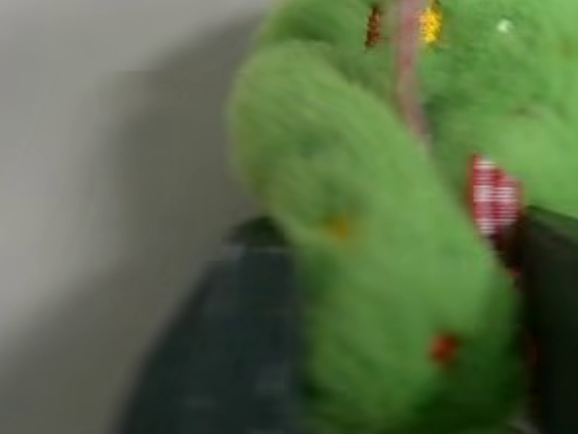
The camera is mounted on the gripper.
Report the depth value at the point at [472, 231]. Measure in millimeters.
I'd estimate 89 millimeters.
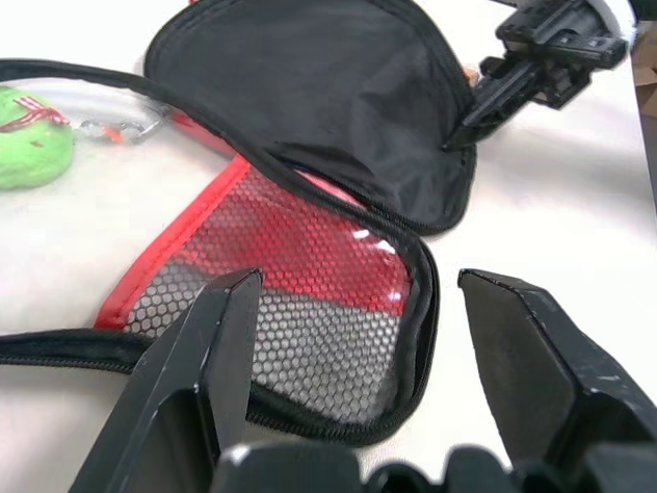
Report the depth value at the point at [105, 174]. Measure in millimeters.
I'd estimate 208 millimeters.
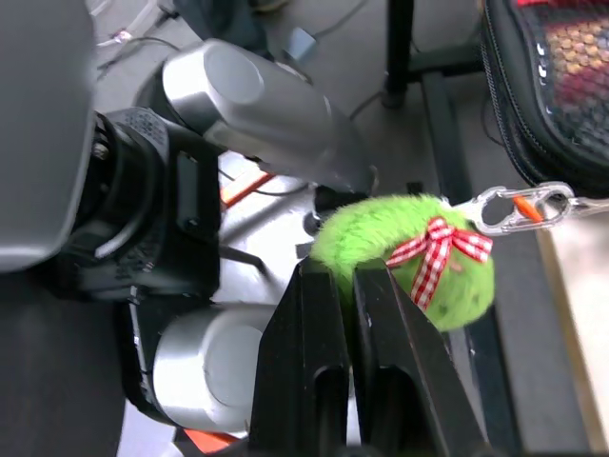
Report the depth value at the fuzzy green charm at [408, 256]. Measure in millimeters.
I'd estimate 101 millimeters.
